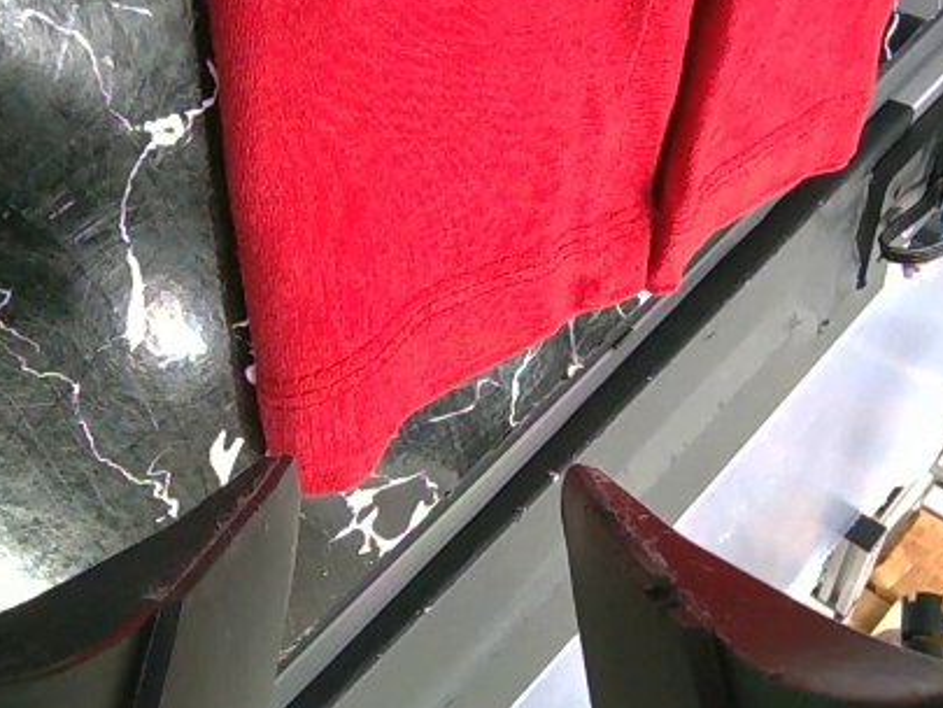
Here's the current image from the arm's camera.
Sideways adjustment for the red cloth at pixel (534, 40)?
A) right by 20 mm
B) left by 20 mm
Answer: A)
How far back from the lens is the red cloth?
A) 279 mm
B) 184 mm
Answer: B)
